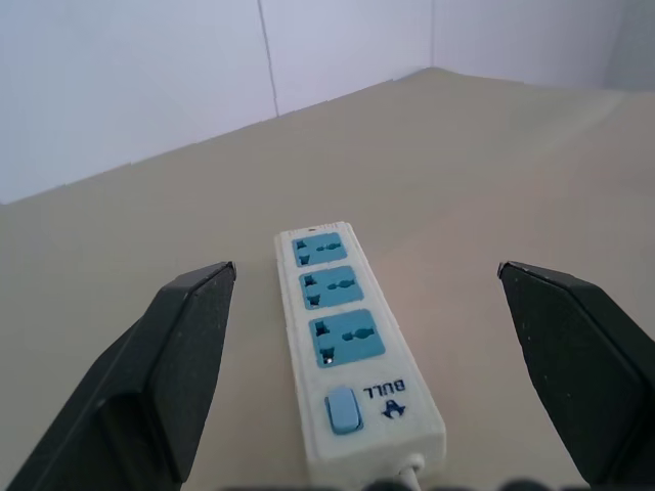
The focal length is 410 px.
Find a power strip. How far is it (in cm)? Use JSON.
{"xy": [372, 421], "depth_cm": 16.1}
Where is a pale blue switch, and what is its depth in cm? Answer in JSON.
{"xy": [342, 406], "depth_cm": 16.6}
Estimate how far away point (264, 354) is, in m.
0.241
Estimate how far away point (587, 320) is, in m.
0.069
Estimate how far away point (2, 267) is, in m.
0.350
